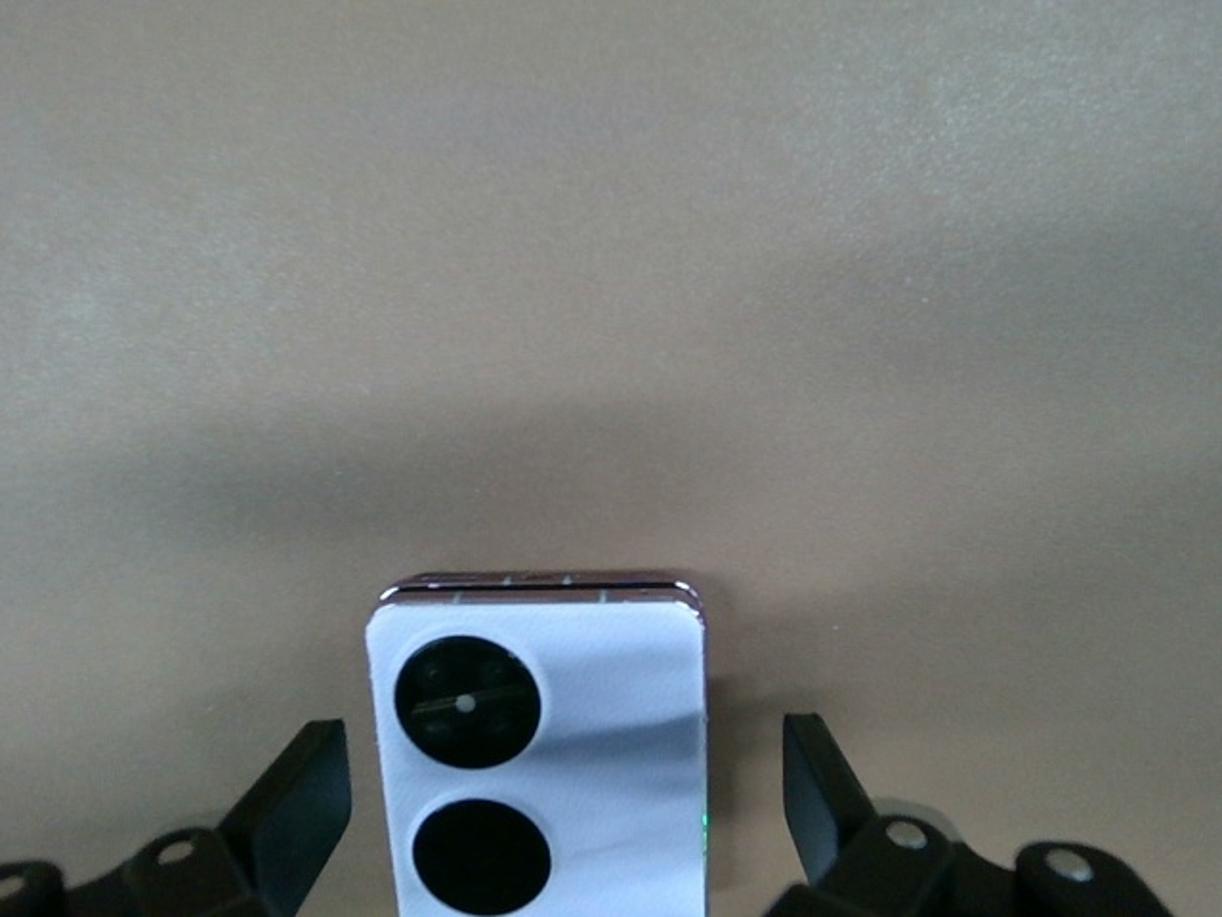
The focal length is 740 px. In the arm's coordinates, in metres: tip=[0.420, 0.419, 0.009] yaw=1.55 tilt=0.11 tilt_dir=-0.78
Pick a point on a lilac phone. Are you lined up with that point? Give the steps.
Lilac phone: at (545, 660)
Going straight down, the gripper lands at: (567, 730)
Error right in the picture ≈ -0.003 m
Error up in the picture ≈ 0.022 m
Picture right, in the arm's axes = (cos(yaw), sin(yaw)) = (cos(1.55), sin(1.55)) = (0.021, 1.000)
Picture up, in the arm's axes = (-sin(yaw), cos(yaw)) = (-1.000, 0.021)
Move = error right × picture right + error up × picture up = -0.003 × (0.021, 1.000) + 0.022 × (-1.000, 0.021) = (-0.022, -0.003) m
Goal = tip + move = (0.420, 0.419) + (-0.022, -0.003) = (0.398, 0.416) m
Length of the move = √((-0.022)² + (-0.003)²) = 0.022 m
Lined up (within 0.02 m)? 0.022 ≥ 0.02, so no
